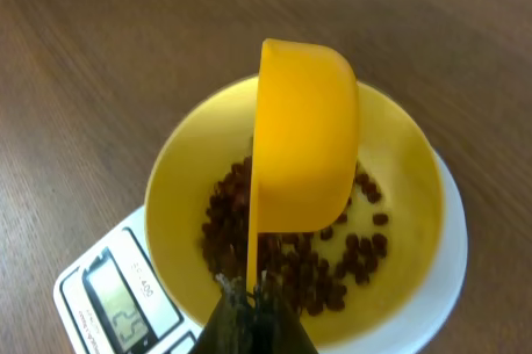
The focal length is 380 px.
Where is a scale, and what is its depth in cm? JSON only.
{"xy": [117, 306], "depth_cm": 20.9}
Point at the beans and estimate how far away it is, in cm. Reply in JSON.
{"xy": [234, 224], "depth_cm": 18.5}
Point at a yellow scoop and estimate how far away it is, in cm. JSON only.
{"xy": [304, 125], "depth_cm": 11.0}
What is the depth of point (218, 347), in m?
0.060
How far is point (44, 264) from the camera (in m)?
0.250
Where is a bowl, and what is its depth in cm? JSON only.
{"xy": [175, 172], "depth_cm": 17.5}
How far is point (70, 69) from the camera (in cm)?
33.6
